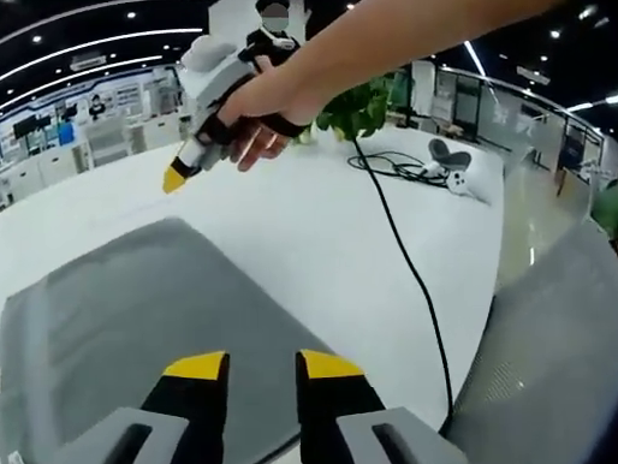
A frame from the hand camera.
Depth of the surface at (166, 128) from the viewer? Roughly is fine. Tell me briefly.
Around 225 centimeters.
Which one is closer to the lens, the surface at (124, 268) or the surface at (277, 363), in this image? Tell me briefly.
Should be the surface at (277, 363).
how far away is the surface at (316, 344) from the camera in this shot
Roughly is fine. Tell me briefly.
22 centimeters, roughly.
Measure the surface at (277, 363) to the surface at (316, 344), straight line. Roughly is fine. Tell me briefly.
They're about 4 centimeters apart.
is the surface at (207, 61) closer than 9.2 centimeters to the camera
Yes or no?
no
